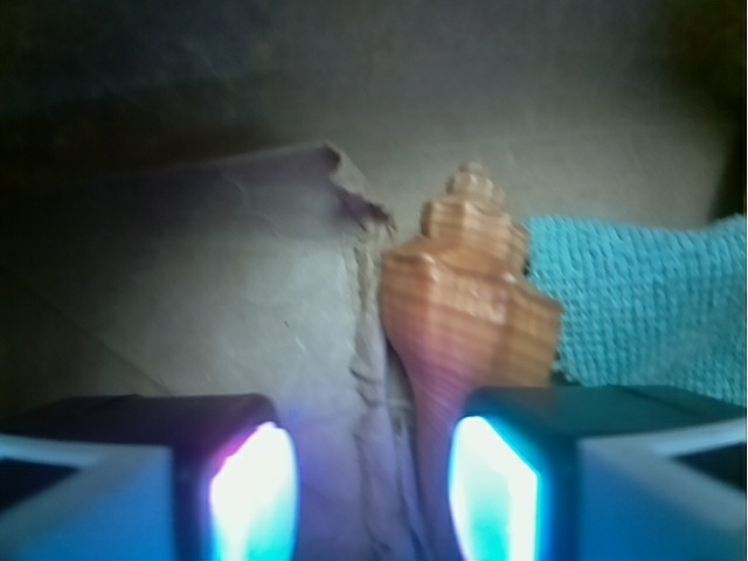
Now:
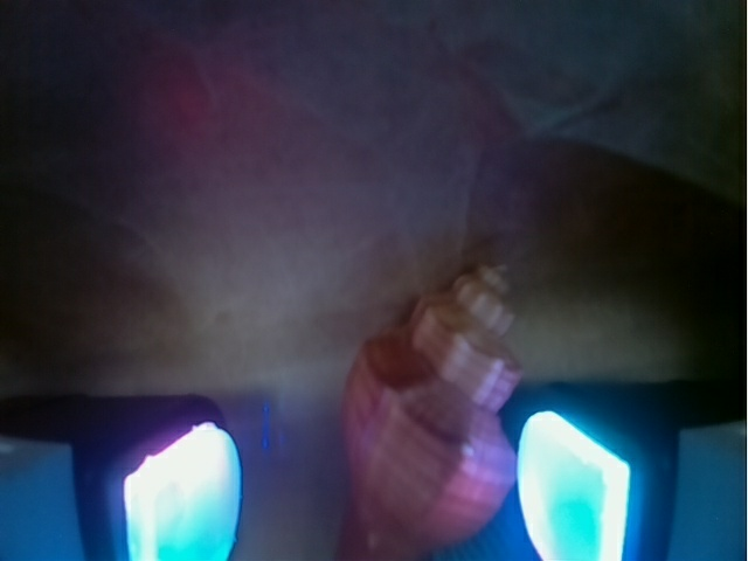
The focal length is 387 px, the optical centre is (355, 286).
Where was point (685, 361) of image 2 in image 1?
[696, 126]
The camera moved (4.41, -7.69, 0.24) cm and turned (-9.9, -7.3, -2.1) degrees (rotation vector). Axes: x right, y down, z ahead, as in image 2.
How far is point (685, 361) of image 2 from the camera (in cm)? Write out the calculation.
Match in image 1: (696, 126)
Lens distortion: too large to triangulate
Depth by eye ~ 7.9 cm
